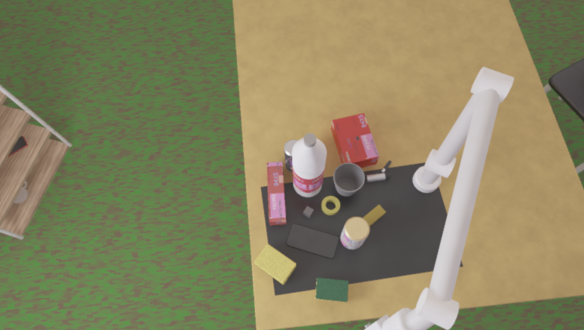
### depth of the bottle seen at [308, 165]
Measure in mm. Number only.
1034

### The box seen at [354, 141] is how far from the camera, in mm? Number only.
1255

### Where along the depth axis is the can seen at [354, 232], counting from the camera, in mm? Number only.
1086

### In terms of depth, which comes first from the camera: point [578, 308] or the block seen at [374, 214]?
block seen at [374, 214]

